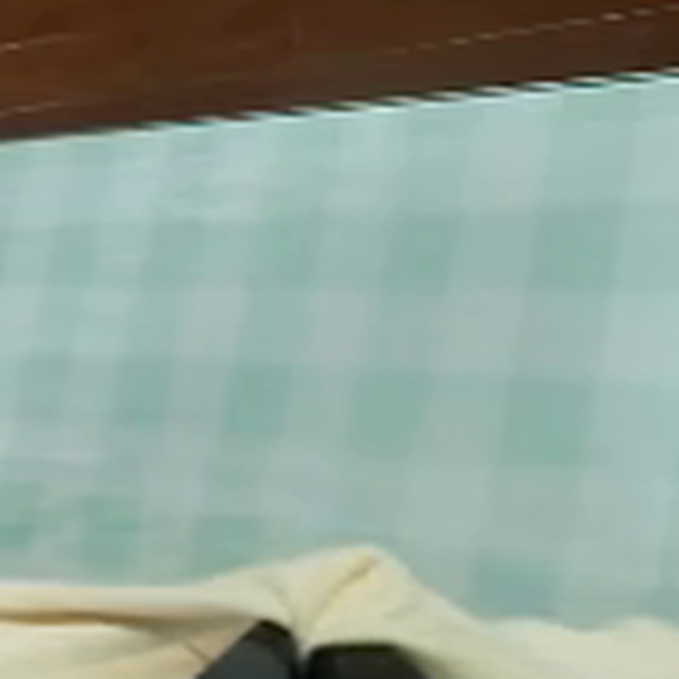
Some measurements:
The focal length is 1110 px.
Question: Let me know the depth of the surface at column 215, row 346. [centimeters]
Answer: 57.0 cm

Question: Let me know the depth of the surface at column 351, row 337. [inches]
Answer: 21.0 in

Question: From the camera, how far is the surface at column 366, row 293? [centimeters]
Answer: 53.6 cm

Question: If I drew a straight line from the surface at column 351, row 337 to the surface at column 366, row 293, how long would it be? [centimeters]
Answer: 2.2 cm

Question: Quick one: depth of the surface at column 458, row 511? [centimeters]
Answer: 48.0 cm

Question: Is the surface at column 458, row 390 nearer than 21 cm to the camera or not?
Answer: No

